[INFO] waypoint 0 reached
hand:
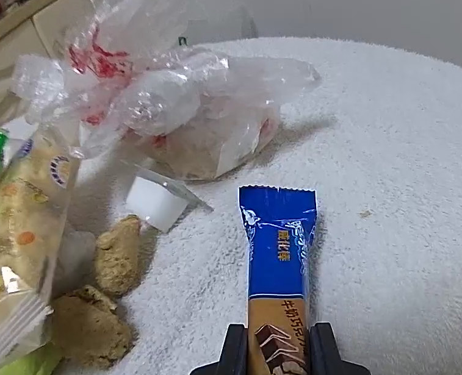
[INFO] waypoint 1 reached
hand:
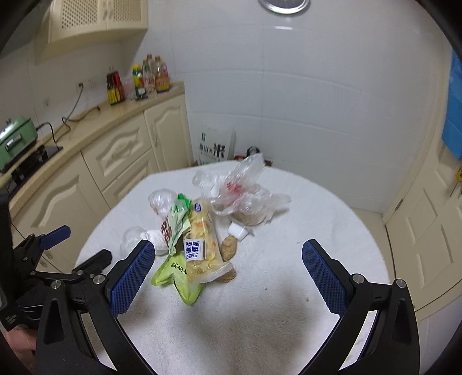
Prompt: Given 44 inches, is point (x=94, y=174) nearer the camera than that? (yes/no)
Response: yes

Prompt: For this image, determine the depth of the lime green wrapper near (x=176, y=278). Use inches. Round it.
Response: Roughly 8 inches from the viewpoint.

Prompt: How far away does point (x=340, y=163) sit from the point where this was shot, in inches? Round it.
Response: About 38 inches.

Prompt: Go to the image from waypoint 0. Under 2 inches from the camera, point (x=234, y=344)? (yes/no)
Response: no

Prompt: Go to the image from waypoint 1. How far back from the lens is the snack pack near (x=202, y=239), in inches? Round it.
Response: The camera is 8 inches from the snack pack near (x=202, y=239).

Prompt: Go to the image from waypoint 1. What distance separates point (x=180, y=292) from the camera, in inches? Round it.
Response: I'd estimate 7 inches.

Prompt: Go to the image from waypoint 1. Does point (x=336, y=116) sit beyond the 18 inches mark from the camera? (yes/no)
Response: yes

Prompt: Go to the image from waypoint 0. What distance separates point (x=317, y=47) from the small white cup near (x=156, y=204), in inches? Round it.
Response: My estimate is 7 inches.

